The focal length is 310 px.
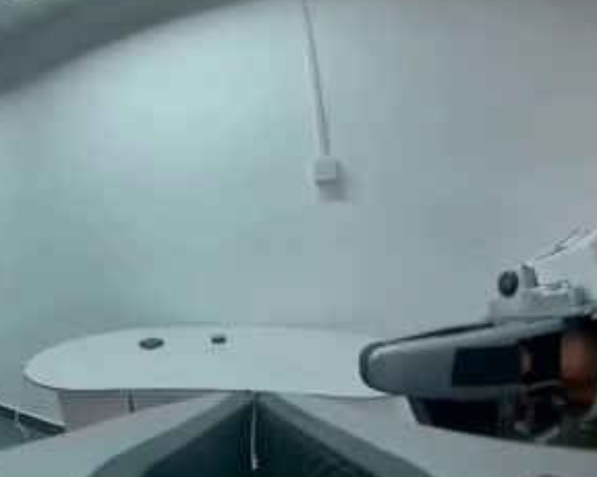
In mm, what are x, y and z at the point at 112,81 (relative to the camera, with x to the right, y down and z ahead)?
(-902, -793, 1291)

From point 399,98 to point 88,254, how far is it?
1552mm

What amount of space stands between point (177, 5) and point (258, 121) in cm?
79.4

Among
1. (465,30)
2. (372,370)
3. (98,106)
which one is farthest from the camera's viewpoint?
(98,106)

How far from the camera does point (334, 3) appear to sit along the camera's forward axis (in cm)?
116.8

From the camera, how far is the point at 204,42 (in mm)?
1233

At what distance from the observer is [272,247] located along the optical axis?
1208 millimetres

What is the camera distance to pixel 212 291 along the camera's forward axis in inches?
48.75

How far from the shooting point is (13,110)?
1.386 meters

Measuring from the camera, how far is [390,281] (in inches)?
45.57

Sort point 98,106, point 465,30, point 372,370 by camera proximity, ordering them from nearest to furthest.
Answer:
point 372,370
point 465,30
point 98,106

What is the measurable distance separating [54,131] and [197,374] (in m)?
1.529

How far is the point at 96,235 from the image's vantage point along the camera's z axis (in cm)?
130.5

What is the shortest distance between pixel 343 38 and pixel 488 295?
1153 millimetres

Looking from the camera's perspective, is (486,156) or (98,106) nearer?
(486,156)

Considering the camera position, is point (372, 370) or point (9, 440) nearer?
point (372, 370)

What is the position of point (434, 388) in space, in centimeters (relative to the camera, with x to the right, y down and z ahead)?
(7.0, 7.5, 14.6)

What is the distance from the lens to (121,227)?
1288 mm

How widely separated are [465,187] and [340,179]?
0.469 metres

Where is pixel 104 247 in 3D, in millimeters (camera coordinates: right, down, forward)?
(-908, 45, 1300)

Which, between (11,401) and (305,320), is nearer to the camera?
(305,320)

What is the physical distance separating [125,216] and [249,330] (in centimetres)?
76.4

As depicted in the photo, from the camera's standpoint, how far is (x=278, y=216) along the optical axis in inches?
47.38
